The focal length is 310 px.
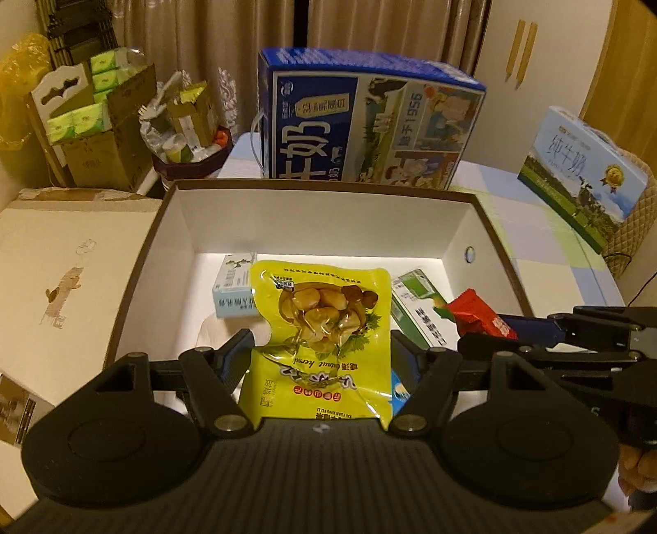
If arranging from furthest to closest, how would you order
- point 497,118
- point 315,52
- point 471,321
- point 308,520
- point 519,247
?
point 497,118 → point 519,247 → point 315,52 → point 471,321 → point 308,520

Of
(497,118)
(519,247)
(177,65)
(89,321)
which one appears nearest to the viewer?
(519,247)

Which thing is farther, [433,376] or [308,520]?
[433,376]

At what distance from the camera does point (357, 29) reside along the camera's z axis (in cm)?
108.1

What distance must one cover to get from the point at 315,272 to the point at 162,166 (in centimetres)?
99.3

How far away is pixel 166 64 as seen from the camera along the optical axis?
1.19 metres

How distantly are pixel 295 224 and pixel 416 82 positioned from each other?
0.708 ft

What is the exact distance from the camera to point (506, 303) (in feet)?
0.85

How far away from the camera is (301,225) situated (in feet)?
1.14

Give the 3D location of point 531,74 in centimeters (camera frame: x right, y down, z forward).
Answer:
(65.7, -58.3, 66.1)

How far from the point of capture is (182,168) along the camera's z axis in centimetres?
91.8

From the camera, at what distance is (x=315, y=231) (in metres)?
0.35

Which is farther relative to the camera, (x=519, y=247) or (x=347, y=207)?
(x=519, y=247)

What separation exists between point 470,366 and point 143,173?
1202mm

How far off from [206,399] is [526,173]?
0.75 meters

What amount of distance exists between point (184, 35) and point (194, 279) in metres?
1.43

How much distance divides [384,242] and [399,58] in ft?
0.81

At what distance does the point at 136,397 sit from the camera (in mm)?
62

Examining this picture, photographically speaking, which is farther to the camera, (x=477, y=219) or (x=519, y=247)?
(x=519, y=247)

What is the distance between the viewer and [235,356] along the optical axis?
0.12m

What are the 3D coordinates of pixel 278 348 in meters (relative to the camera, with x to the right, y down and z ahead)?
(-0.021, 0.043, 0.142)

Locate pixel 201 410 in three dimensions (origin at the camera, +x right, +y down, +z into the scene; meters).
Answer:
(-0.029, 0.036, 0.063)

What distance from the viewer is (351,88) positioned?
11.18 inches
